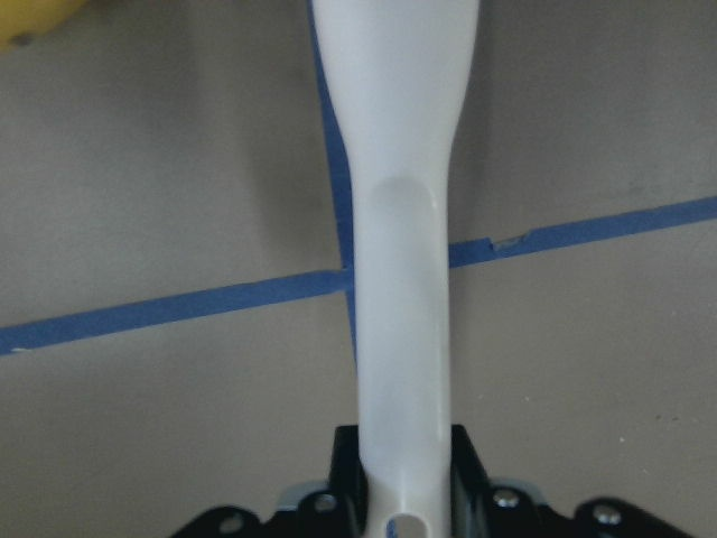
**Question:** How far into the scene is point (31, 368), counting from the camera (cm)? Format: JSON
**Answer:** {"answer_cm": 18}

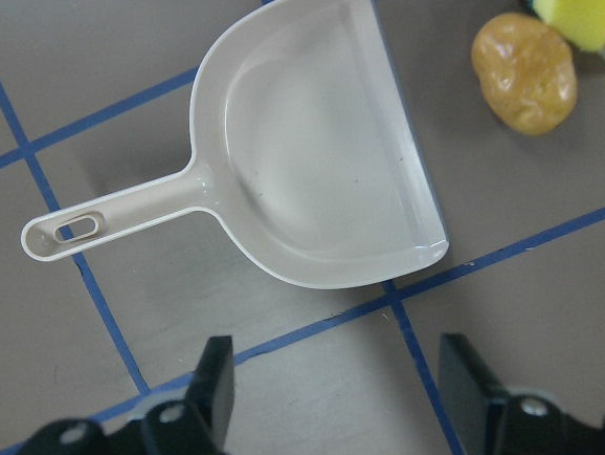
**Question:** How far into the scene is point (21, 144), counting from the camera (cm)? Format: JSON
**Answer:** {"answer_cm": 41}

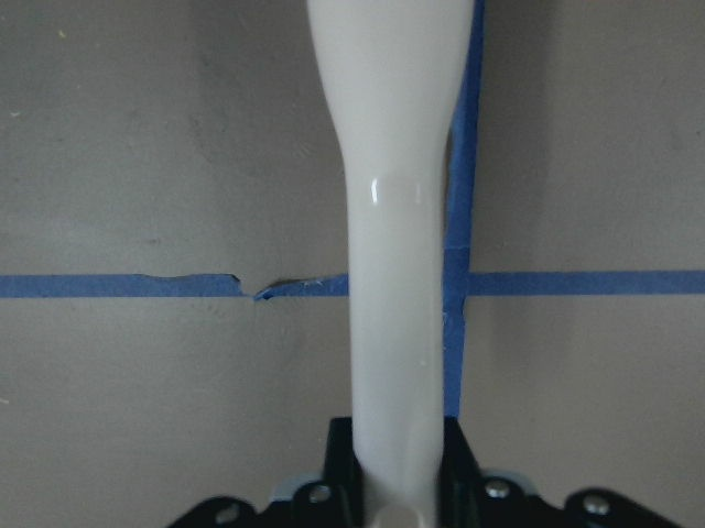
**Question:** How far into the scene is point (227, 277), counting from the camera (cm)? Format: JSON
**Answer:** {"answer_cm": 20}

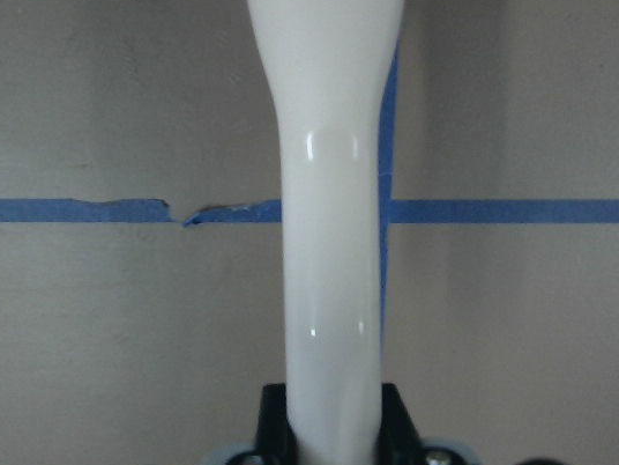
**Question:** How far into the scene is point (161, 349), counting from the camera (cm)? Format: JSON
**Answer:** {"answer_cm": 23}

